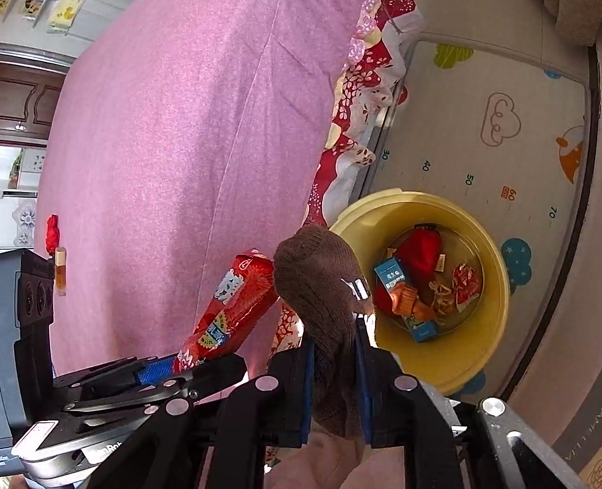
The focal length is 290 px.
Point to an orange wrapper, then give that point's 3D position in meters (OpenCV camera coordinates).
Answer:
(410, 301), at (0.199, 0.105, 0.498)

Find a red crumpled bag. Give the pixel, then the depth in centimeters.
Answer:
[419,248], 53.3 centimeters

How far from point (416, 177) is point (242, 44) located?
0.490 meters

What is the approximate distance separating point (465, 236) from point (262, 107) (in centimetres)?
45.4

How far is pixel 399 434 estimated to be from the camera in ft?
0.198

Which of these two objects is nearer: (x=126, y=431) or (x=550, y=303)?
(x=126, y=431)

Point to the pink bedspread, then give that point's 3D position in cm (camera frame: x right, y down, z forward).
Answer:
(190, 126), at (-10.3, -10.8, 23.9)

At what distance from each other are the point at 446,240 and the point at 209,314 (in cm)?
50.6

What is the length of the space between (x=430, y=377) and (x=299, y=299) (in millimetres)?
370

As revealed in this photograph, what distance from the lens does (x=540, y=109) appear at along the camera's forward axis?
429mm

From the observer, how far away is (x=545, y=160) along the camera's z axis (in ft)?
1.425

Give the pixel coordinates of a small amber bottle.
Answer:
(62, 271)

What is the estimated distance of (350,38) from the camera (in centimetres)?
32.5

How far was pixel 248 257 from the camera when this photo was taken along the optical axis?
17.2 centimetres

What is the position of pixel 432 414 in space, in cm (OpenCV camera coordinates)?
(3.3, 4.4, 5.9)

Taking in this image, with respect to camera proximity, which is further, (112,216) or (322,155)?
(322,155)

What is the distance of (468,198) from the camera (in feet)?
1.768

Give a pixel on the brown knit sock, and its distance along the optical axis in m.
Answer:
[321,287], 0.107 m

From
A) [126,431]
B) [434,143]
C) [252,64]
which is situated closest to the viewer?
[126,431]

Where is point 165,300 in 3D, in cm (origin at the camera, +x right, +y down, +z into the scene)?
(-14.4, 5.7, 27.8)

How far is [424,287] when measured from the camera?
1.752ft

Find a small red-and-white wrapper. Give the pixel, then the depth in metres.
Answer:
(466, 283), 0.506 metres

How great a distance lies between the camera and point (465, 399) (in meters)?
0.523
